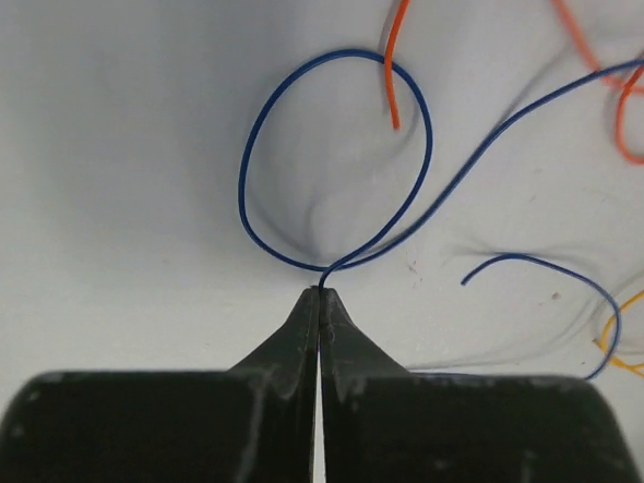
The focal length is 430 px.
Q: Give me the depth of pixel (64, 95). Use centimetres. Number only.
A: 11.1
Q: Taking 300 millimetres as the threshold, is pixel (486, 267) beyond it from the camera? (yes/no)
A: No
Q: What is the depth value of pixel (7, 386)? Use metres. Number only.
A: 0.175
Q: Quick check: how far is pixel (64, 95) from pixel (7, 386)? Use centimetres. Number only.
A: 13.4
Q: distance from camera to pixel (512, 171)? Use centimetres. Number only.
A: 14.0
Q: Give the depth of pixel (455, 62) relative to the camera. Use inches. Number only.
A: 4.6
